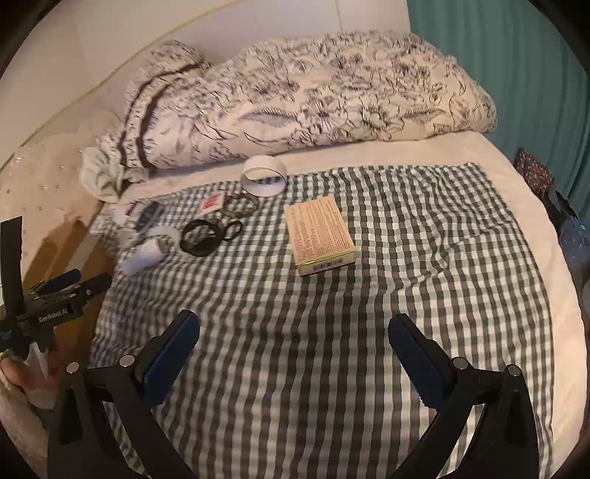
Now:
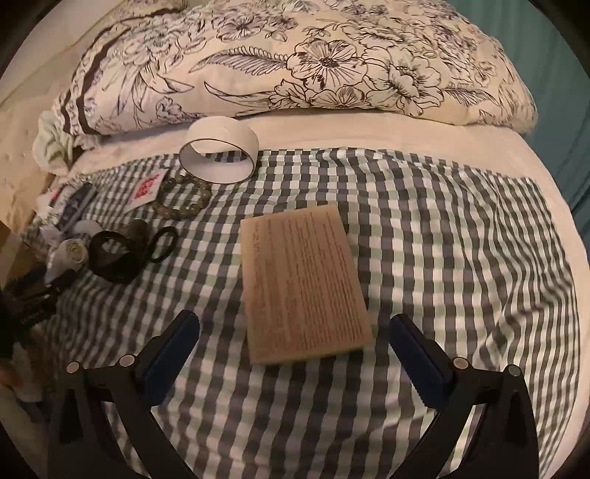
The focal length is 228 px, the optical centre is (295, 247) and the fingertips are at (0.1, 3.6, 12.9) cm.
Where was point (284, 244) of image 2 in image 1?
[307, 214]
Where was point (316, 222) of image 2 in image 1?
[322, 204]
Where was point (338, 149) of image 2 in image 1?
[333, 169]
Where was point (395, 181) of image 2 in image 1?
[366, 182]
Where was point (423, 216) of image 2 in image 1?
[382, 196]
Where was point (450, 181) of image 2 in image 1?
[400, 176]
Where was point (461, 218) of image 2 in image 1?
[408, 194]
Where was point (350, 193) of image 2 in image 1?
[341, 192]
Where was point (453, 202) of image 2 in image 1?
[401, 186]
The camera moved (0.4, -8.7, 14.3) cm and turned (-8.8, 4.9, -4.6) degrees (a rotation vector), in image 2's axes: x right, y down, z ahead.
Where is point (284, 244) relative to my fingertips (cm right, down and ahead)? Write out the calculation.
Same point in image 1: (307, 214)
Lens distortion: small
Corrected for the turn = (307, 214) rotated by (8.8, -4.9, 4.6) degrees = (292, 178)
Disparity in y = 178 − 244 = -66 px
Pixels from centre = 178 − 247 = -69 px
Depth = (focal length × move down − pixels from centre × move ahead) ÷ disparity = (228 × (-8.7) − (-69) × 14.3) ÷ (-66) = (-1983.6 − (-986.7)) ÷ (-66) = -996.9 ÷ (-66) = 15.1 cm
Right of the camera = (x − centre x) × depth ÷ focal length = (284 − 295) × 15.1 ÷ 228 = -0.7 cm
Down from the camera = (y − centre y) × depth ÷ focal length = (244 − 247) × 15.1 ÷ 228 = -0.2 cm
From the fingertips = (right, down, depth) − fingertips = (-0.7, -0.2, 15.1) − (0.1, 3.6, 12.9) = (-0.8, -3.8, 2.2) cm
Would the fingertips close on that exact spot? no
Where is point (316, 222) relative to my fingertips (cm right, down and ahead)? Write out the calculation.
Same point in image 1: (322, 204)
Lens distortion: small
Corrected for the turn = (322, 204) rotated by (8.8, -4.9, 4.6) degrees = (308, 168)
Disparity in y = 168 − 222 = -54 px
Pixels from centre = 168 − 247 = -79 px
Depth = (focal length × move down − pixels from centre × move ahead) ÷ disparity = (228 × (-8.7) − (-79) × 14.3) ÷ (-54) = (-1983.6 − (-1129.7)) ÷ (-54) = -853.9 ÷ (-54) = 15.8 cm
Right of the camera = (x − centre x) × depth ÷ focal length = (316 − 295) × 15.8 ÷ 228 = 1.5 cm
Down from the camera = (y − centre y) × depth ÷ focal length = (222 − 247) × 15.8 ÷ 228 = -1.7 cm
From the fingertips = (right, down, depth) − fingertips = (1.5, -1.7, 15.8) − (0.1, 3.6, 12.9) = (1.4, -5.3, 2.9) cm
Would the fingertips close on that exact spot? no
